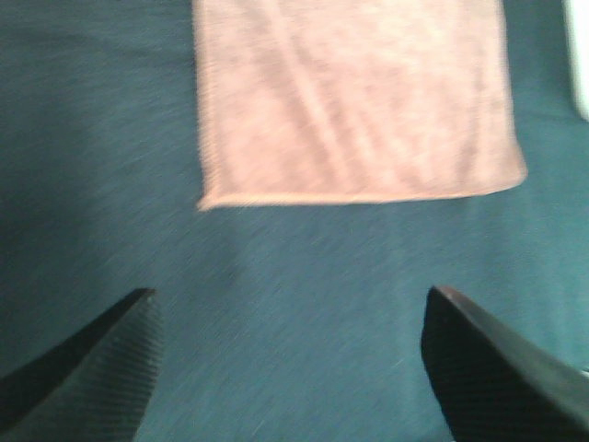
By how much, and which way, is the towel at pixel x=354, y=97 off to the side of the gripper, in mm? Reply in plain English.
Centering the tool tip on the towel at pixel x=354, y=97 calls for a sideways translation of 48 mm right.

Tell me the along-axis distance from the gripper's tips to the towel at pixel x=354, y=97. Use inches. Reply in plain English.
The remaining forward travel before the fingers are even with the towel at pixel x=354, y=97 is 9.1 in.

